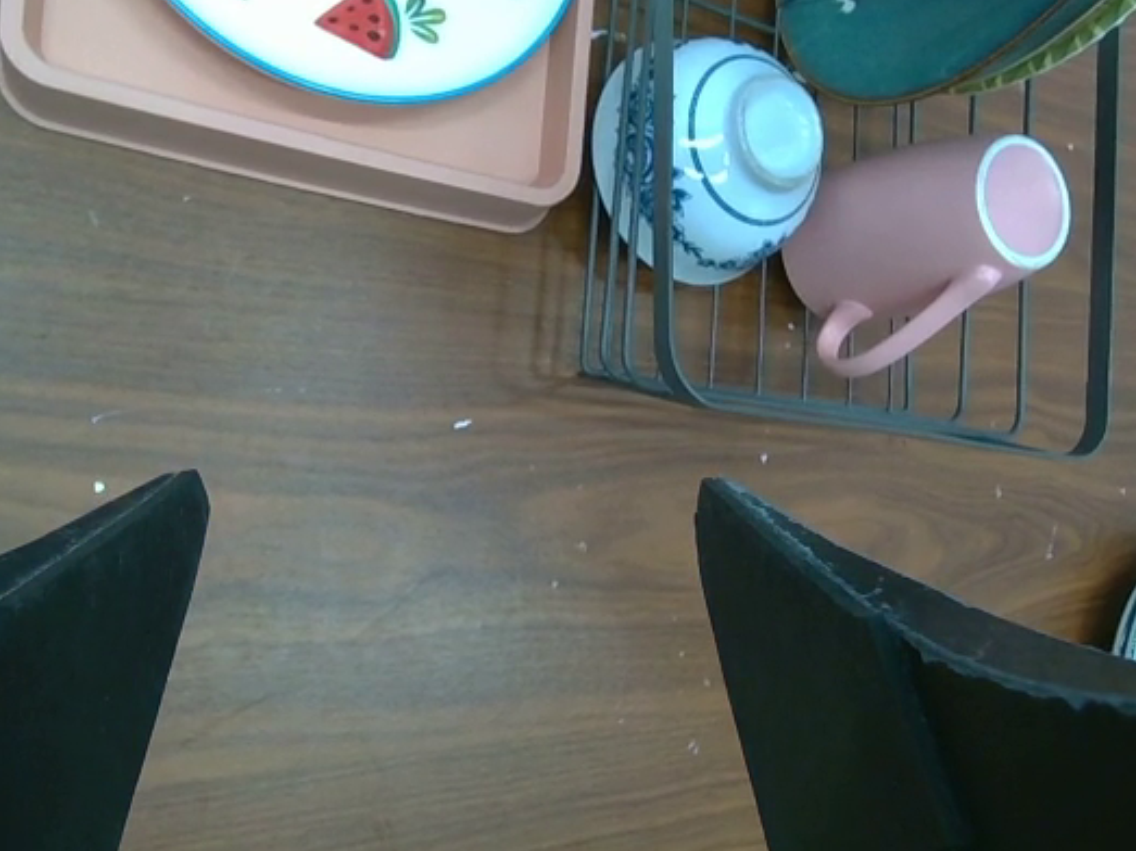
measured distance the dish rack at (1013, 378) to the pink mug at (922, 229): 23.8 centimeters.
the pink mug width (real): 7.9 centimeters.
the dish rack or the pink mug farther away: The dish rack.
